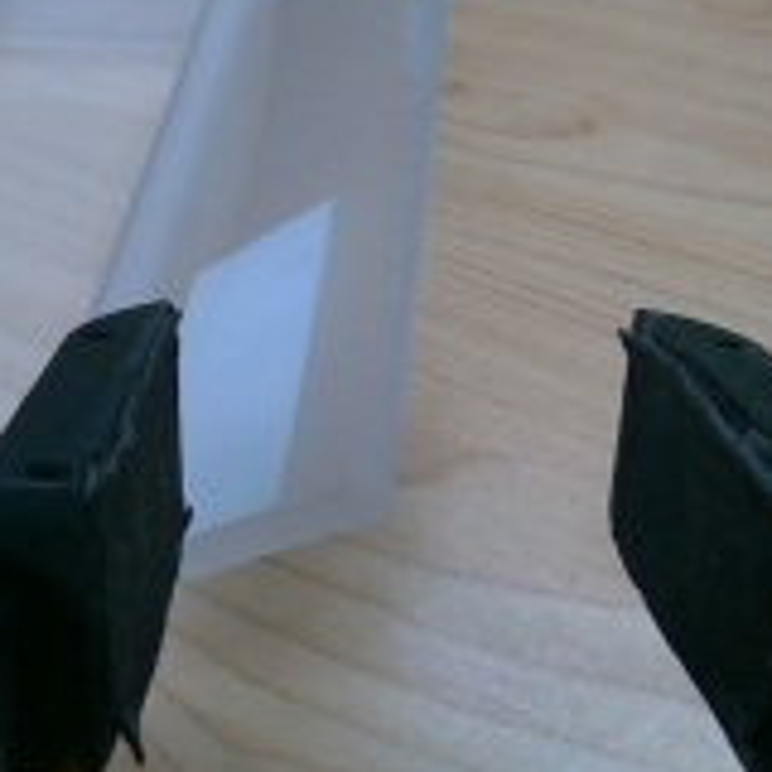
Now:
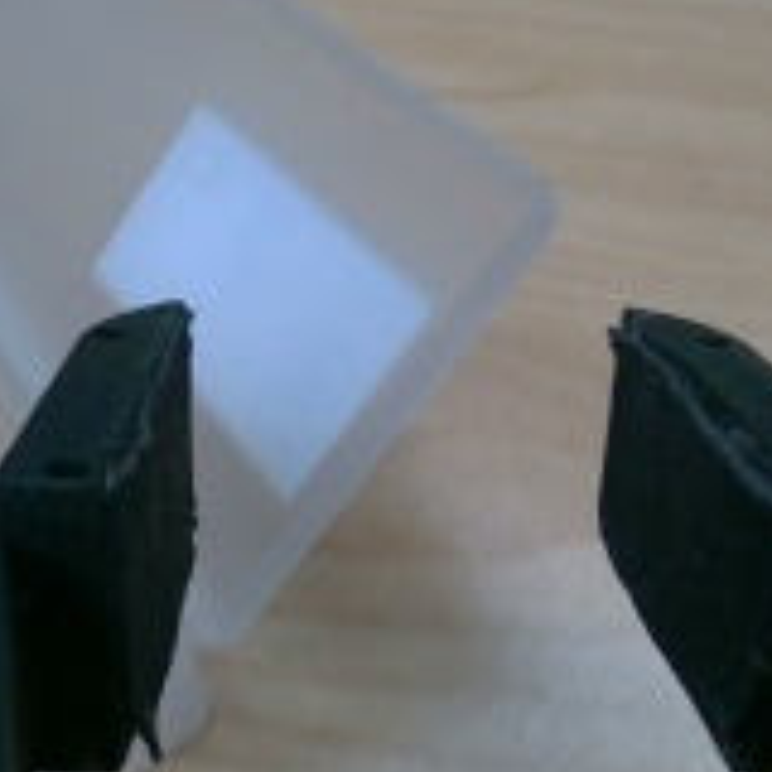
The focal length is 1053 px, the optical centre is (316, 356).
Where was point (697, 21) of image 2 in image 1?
out of view
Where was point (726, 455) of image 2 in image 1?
on the gripper
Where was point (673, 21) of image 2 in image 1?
out of view
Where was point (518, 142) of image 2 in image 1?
out of view
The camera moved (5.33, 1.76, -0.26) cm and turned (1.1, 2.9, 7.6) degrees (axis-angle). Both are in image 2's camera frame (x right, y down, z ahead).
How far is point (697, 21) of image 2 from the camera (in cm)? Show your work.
In image 1: out of view, so can't triangulate
Depth ≈ 24.3 cm
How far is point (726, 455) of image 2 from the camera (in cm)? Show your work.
In image 1: it moves with the camera, so can't triangulate
Depth ≈ 8.0 cm
